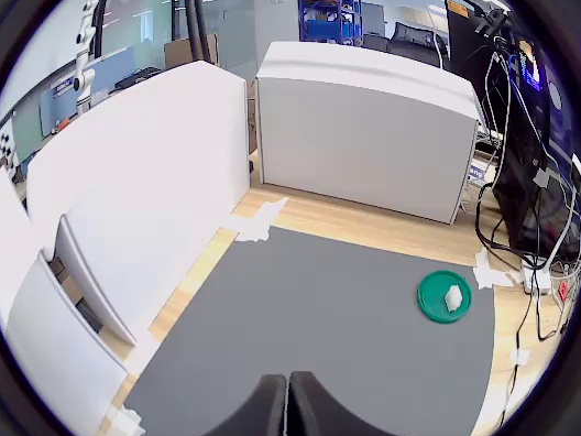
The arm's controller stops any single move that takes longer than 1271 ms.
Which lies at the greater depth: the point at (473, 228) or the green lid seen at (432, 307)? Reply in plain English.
Looks like the point at (473, 228).
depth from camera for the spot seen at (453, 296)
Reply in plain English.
I'd estimate 321 millimetres.
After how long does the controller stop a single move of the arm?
The controller stops a single move after 1271 ms.
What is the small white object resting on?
The small white object is resting on a round green dish.
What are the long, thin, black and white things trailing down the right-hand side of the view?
They are cables.
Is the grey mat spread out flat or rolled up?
Spread out flat
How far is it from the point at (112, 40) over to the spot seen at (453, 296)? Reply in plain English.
I get 3876 millimetres.
